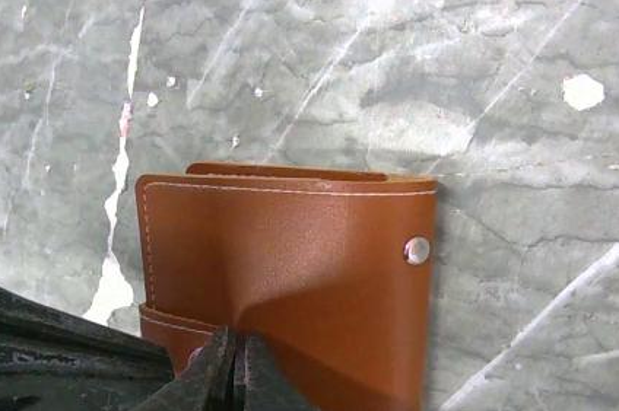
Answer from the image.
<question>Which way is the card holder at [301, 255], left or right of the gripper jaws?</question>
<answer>Right.</answer>
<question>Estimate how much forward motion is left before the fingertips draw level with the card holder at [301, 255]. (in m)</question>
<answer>0.009m.</answer>
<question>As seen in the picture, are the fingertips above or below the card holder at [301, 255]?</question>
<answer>Below.</answer>
